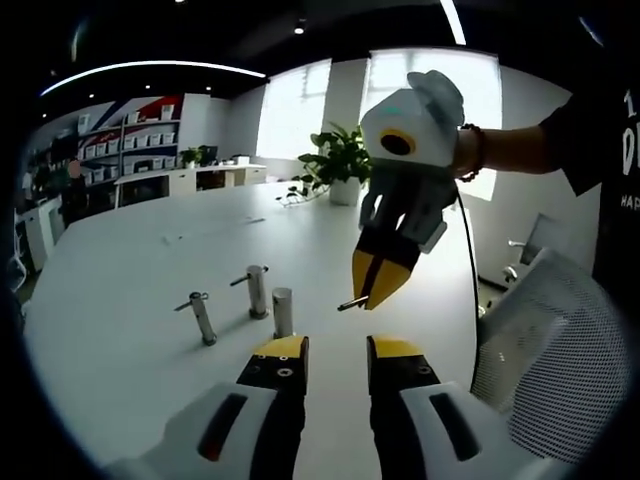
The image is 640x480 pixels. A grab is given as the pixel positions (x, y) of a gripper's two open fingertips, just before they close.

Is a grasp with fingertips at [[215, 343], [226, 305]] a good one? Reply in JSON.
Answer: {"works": false, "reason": "slips"}

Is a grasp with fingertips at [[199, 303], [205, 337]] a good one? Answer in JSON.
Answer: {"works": true}

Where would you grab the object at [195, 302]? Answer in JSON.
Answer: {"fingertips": [[171, 327], [224, 314]]}

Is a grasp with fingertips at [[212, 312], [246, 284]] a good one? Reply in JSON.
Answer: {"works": false, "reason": "blocked"}

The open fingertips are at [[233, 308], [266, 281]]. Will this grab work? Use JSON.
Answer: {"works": true}

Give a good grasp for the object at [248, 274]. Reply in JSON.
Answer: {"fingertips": [[235, 289], [275, 298]]}

